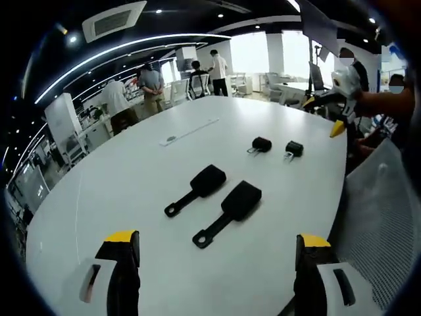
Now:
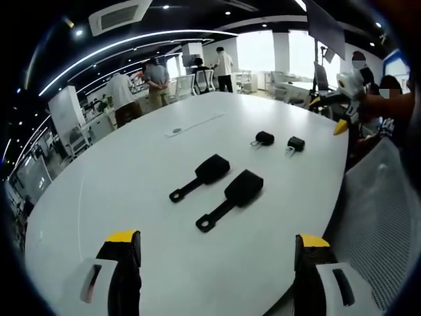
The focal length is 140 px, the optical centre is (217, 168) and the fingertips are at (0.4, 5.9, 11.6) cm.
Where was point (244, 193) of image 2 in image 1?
[241, 207]
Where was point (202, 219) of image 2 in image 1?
[199, 235]
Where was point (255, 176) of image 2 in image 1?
[253, 187]
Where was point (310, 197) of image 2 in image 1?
[311, 204]
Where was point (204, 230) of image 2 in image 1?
[201, 246]
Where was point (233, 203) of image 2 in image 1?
[230, 217]
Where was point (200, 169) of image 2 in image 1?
[195, 181]
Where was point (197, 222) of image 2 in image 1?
[194, 238]
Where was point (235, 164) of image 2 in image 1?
[231, 174]
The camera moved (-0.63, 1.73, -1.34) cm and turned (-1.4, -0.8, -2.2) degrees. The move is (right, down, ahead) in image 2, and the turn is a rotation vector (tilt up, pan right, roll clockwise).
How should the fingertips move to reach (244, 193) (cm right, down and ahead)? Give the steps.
Match in image 1: (241, 207)
Lens distortion: too large to triangulate
Depth ≈ 25.8 cm
Right of the camera ≈ 5.1 cm
Down from the camera ≈ 4.9 cm
From the fingertips = (right, down, depth) − fingertips = (5.1, 4.9, 25.8) − (0.4, 5.9, 11.6) = (4.7, -1.0, 14.2) cm
Is that point where the fingertips would close? no
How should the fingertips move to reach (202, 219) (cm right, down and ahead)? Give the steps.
Match in image 1: (199, 235)
Lens distortion: too large to triangulate
Depth ≈ 24.9 cm
Right of the camera ≈ -2.7 cm
Down from the camera ≈ 9.6 cm
From the fingertips = (right, down, depth) − fingertips = (-2.7, 9.6, 24.9) − (0.4, 5.9, 11.6) = (-3.1, 3.7, 13.3) cm
Is that point where the fingertips would close? no
